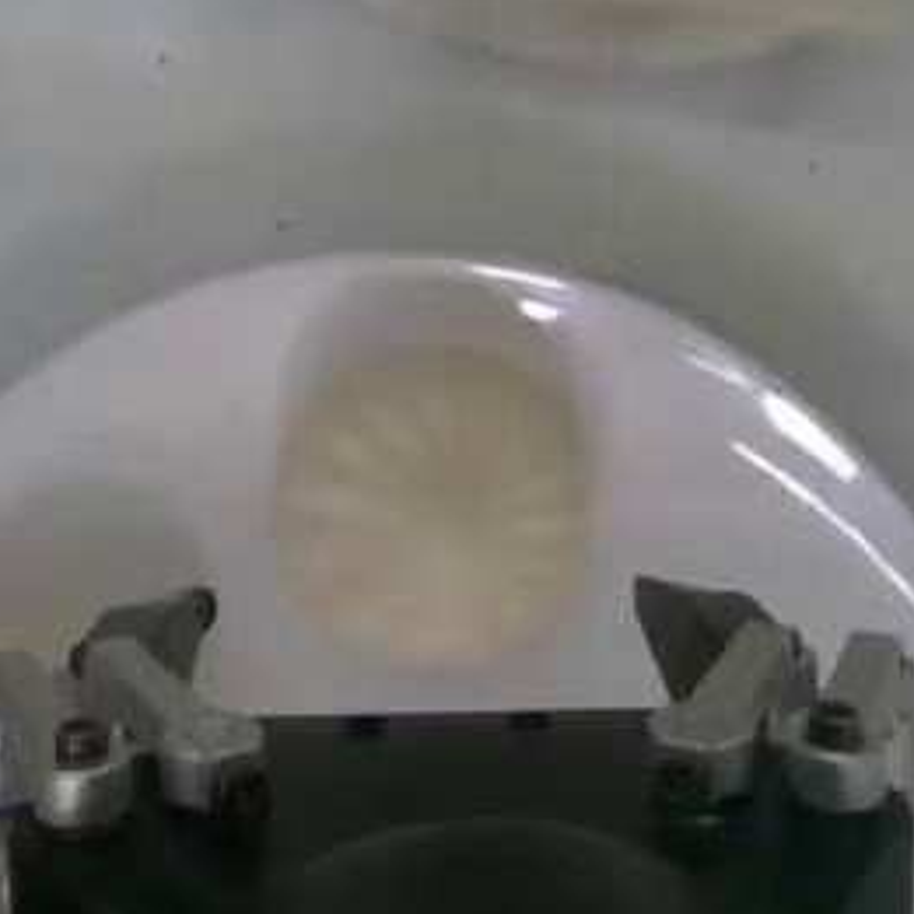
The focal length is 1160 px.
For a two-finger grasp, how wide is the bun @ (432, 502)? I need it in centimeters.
8.1 centimeters

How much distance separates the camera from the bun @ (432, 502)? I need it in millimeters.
304 millimeters

